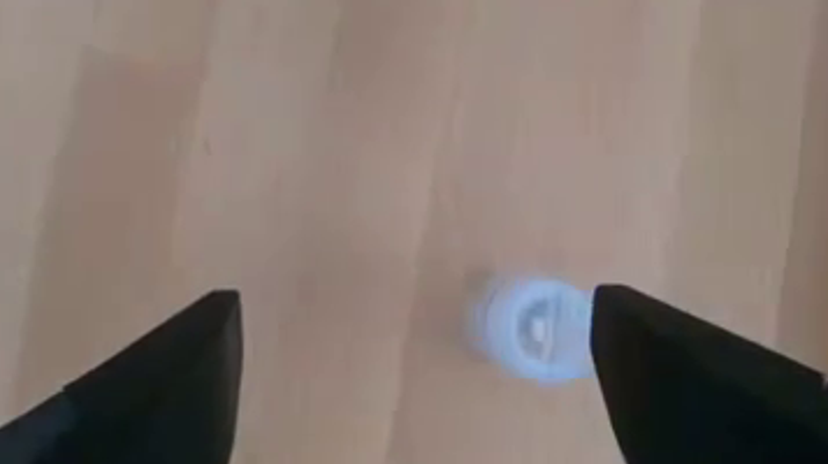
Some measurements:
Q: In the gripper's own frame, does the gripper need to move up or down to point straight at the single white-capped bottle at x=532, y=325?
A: down
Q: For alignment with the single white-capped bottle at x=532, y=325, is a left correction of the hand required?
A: no
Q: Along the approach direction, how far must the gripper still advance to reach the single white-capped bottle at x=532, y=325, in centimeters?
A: 11.6 cm
